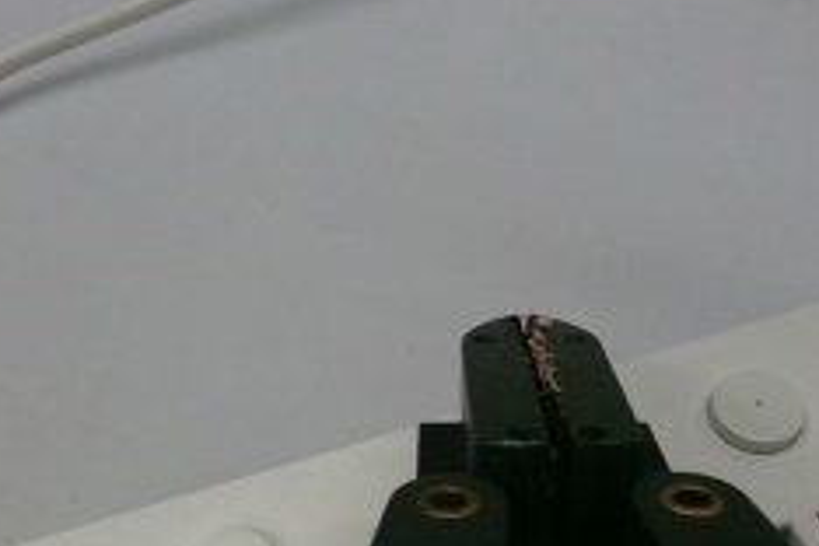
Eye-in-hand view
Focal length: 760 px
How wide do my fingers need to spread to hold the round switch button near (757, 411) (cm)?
Something like 1.5cm.

